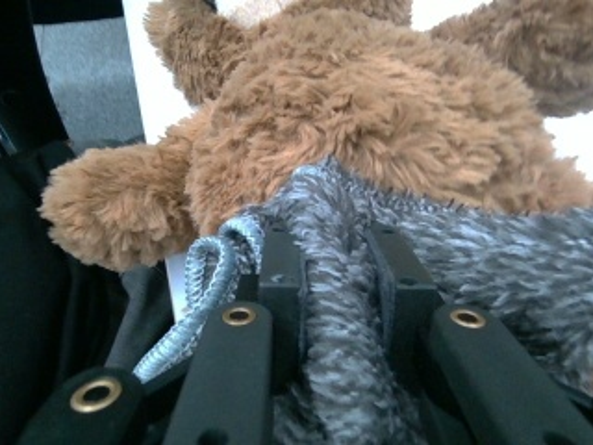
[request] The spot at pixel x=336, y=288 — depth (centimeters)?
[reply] 8.6 centimeters
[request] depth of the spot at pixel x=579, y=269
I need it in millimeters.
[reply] 93 millimeters
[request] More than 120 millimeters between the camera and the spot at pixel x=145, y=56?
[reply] yes
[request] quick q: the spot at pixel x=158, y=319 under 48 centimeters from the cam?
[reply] yes
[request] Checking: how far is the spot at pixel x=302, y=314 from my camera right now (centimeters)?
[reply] 7.9 centimeters
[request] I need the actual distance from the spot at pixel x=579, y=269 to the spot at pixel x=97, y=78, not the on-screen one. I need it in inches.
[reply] 59.8 inches
